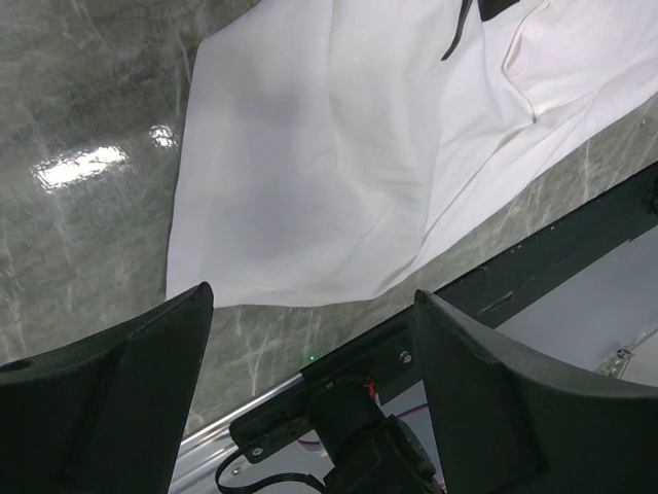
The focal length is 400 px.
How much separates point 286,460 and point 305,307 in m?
0.205

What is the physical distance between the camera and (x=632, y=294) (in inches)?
28.15

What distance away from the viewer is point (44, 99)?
18.5 centimetres

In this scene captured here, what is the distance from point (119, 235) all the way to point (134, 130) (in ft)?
0.205

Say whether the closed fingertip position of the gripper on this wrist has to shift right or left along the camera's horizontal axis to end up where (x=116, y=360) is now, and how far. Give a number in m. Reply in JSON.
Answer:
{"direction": "left", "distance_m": 0.039}

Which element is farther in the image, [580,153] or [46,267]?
[580,153]

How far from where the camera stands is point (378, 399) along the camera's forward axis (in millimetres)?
459

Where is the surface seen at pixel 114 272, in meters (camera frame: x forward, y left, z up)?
(0.243, 0.130, -0.014)

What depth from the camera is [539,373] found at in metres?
0.075

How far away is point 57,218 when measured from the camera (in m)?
0.213

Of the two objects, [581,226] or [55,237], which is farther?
[581,226]

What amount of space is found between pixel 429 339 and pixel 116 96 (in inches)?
7.35

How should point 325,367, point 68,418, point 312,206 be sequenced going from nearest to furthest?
point 68,418 < point 312,206 < point 325,367

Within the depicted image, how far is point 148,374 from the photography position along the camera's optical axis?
0.099 meters

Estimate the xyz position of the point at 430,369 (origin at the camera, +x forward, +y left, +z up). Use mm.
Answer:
(126, -32, -38)

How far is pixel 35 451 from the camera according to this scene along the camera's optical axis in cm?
6.3

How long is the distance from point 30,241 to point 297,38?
0.183 metres

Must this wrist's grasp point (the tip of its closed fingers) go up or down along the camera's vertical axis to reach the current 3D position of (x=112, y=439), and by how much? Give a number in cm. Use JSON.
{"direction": "down", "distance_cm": 2.2}

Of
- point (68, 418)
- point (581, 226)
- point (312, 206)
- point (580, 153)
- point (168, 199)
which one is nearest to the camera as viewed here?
point (68, 418)

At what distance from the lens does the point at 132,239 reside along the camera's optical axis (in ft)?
0.782

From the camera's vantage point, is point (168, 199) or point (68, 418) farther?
point (168, 199)

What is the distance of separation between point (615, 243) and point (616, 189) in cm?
10.9

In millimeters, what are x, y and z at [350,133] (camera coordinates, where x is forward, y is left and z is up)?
(273, -15, 79)

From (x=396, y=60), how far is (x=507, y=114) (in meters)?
0.128

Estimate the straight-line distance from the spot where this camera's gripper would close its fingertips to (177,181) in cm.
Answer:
13.1

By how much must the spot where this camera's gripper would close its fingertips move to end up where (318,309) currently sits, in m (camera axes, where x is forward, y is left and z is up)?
(0.197, 0.002, -0.033)

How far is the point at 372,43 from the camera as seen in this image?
24.9cm
